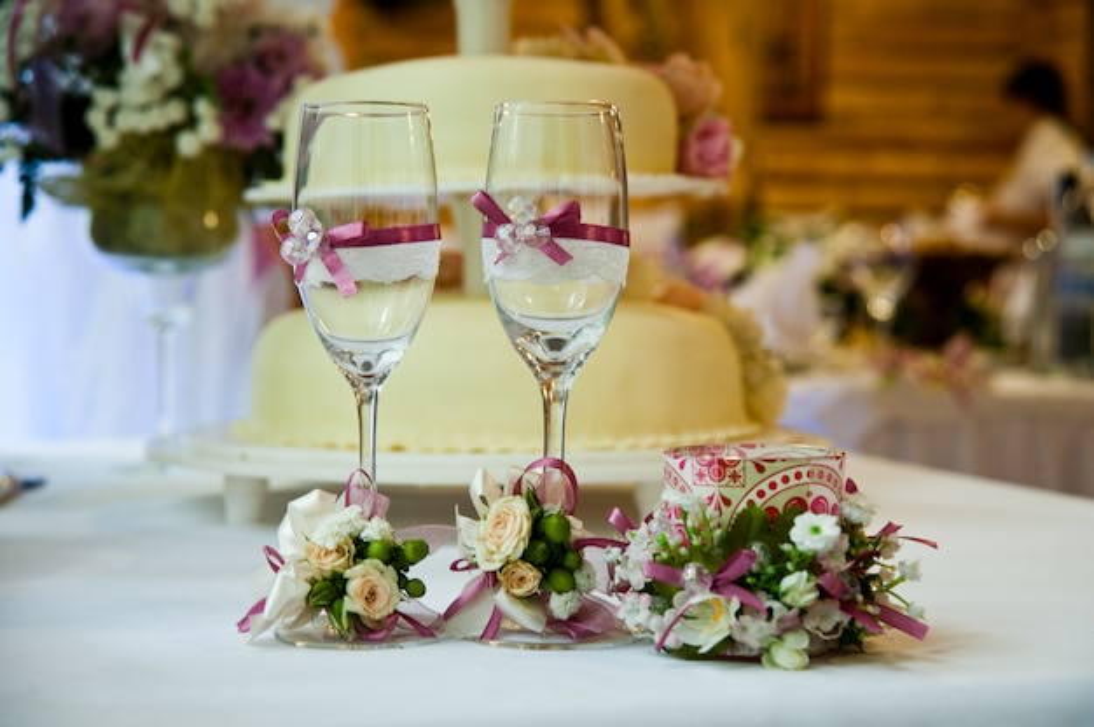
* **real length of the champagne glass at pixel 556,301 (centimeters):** 22.7
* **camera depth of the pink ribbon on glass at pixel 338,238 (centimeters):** 106.4
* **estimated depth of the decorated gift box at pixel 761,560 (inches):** 39.6
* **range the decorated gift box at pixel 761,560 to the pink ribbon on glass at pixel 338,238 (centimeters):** 22.1
